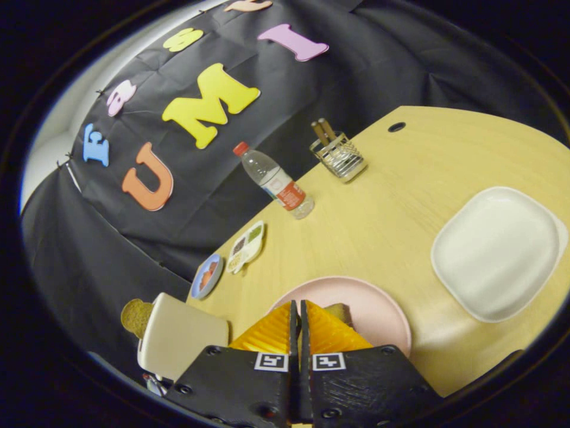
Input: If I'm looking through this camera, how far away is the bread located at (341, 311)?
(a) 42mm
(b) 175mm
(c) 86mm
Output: b
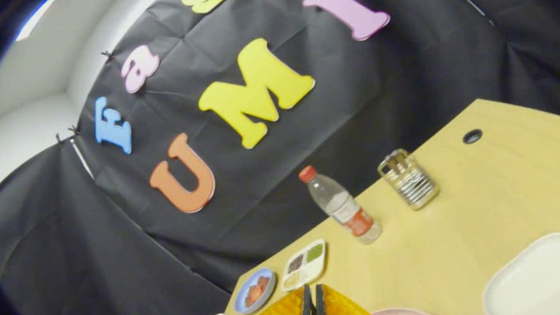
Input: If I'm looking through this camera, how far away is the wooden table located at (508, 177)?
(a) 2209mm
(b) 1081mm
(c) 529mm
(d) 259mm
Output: d
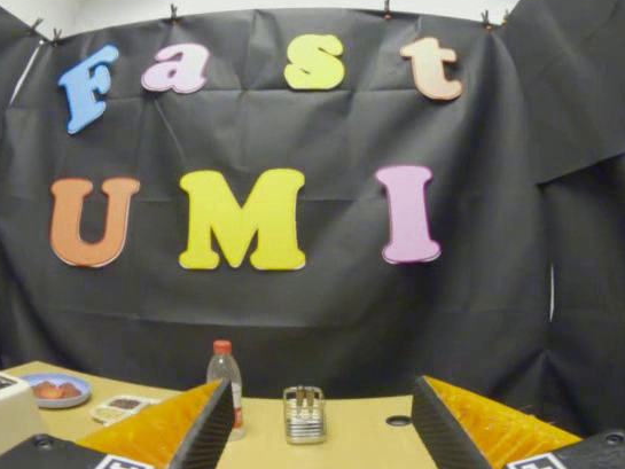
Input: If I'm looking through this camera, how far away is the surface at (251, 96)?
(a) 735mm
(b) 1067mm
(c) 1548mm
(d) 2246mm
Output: b
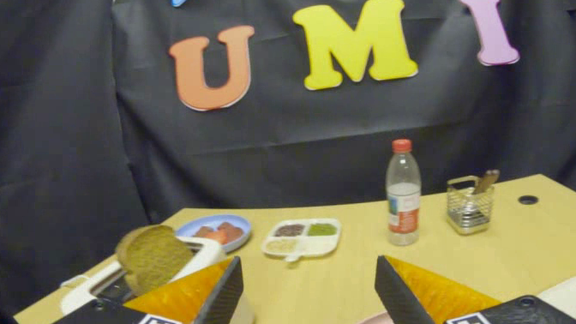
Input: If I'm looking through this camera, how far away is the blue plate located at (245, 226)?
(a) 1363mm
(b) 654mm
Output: b
